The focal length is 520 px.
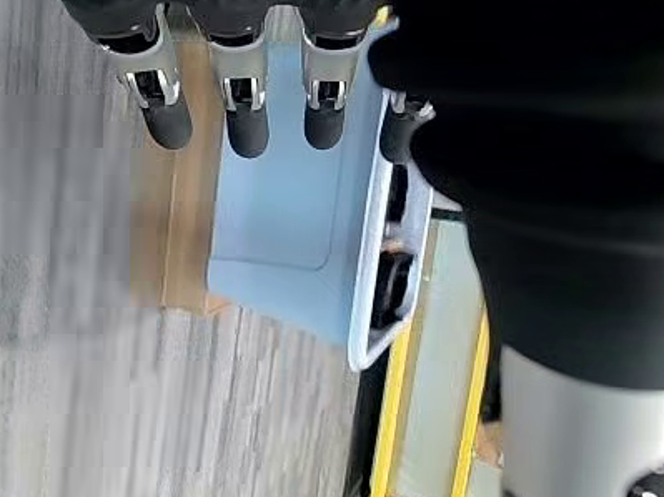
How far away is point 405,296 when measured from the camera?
0.84 m

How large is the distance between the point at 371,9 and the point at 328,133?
83 millimetres

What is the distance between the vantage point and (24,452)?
0.64 meters

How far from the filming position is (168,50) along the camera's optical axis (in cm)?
13.7

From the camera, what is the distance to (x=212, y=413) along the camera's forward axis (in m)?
1.13

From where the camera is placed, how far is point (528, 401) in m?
0.07

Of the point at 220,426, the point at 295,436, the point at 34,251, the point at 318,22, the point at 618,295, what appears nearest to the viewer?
the point at 618,295

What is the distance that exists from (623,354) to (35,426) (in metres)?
0.76

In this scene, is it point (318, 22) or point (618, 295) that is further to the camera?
point (318, 22)

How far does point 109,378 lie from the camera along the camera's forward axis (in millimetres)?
775

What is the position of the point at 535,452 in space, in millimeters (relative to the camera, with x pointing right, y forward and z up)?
(26, 70, -27)

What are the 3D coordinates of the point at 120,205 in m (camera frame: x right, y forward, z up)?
(-0.305, 0.723, 0.063)

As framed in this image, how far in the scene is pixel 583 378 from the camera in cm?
6.4

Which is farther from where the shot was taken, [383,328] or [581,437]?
[383,328]

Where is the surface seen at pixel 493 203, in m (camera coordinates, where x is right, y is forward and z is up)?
(0.018, 0.063, 0.005)

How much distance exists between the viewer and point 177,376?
3.172 feet

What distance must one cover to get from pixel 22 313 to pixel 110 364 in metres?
0.21

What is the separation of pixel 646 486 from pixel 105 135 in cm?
71.1

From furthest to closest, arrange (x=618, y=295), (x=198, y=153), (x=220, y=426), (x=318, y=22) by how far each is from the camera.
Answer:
(x=220, y=426)
(x=198, y=153)
(x=318, y=22)
(x=618, y=295)

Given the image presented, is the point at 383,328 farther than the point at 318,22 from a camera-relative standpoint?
Yes

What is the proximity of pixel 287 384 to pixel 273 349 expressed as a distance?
19.3cm

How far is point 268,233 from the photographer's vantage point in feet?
2.21

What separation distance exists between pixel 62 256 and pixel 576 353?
684 millimetres
